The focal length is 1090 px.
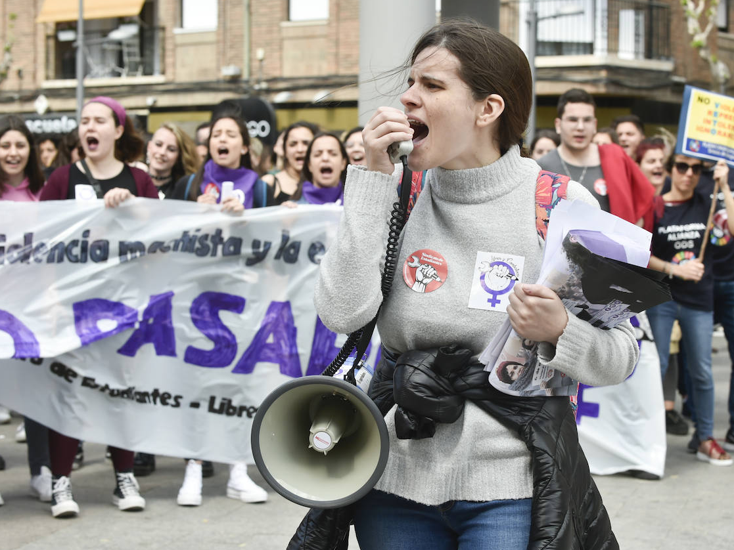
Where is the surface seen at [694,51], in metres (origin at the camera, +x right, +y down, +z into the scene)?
(7.92, -5.42, 26.31)

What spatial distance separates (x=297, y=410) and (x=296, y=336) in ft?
11.2

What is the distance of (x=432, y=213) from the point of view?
2468 mm

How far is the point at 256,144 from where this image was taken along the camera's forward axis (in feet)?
36.3

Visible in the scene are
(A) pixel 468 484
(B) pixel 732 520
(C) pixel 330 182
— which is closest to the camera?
(A) pixel 468 484

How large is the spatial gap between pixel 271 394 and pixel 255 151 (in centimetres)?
798

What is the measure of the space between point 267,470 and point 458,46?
1014 mm

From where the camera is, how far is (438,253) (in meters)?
2.40

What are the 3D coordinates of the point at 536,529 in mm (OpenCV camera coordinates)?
(350, 526, 2249)

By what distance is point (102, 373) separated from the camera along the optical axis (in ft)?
18.6

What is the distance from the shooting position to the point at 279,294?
231 inches

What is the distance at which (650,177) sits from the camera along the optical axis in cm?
783

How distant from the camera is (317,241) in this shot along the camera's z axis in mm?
5937

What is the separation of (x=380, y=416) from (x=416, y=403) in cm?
8

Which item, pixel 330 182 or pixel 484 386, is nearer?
pixel 484 386

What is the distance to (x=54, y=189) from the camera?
5837 millimetres

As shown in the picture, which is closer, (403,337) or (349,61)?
(403,337)

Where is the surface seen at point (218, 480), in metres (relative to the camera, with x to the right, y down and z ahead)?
(-0.86, 1.19, 6.35)

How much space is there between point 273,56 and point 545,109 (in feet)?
21.5

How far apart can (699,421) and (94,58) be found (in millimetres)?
24624

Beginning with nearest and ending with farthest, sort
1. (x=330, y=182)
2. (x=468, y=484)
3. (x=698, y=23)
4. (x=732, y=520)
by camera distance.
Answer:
(x=468, y=484) < (x=732, y=520) < (x=330, y=182) < (x=698, y=23)

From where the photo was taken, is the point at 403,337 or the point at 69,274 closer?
the point at 403,337

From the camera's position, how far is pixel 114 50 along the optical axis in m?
28.4
